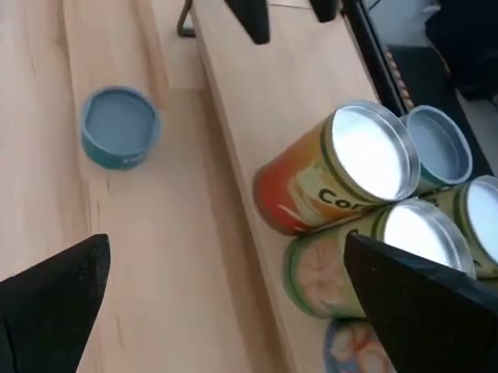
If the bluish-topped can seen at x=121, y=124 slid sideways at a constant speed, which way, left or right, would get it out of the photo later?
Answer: Right
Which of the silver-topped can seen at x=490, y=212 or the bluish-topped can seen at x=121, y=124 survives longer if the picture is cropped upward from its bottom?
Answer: The bluish-topped can
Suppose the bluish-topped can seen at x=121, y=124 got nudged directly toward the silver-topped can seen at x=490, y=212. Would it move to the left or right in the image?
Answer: Right
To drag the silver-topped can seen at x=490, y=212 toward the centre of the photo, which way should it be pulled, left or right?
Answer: Left
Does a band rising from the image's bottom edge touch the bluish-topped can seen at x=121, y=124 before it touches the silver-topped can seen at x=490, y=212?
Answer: No
